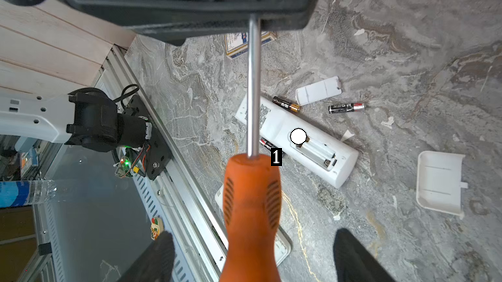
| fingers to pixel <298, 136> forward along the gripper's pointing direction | 7 inches |
